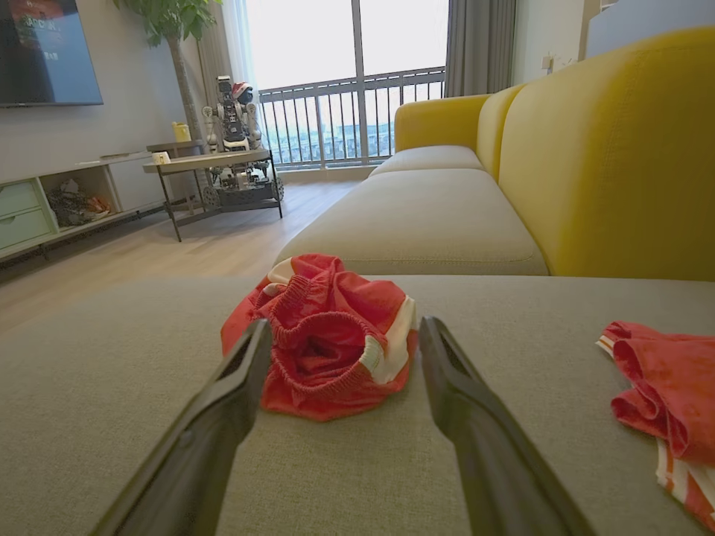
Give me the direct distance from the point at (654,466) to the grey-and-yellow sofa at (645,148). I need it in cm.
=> Roughly 49.4 cm in a straight line.
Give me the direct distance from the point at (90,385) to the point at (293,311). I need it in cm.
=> Roughly 23.0 cm in a straight line.
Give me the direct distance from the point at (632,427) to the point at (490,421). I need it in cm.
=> Roughly 25.1 cm in a straight line.
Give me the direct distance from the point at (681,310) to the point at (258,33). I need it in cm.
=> Roughly 461.5 cm in a straight line.
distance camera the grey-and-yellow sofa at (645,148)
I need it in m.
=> I'd estimate 0.547 m.
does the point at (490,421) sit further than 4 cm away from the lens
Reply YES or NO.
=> YES.
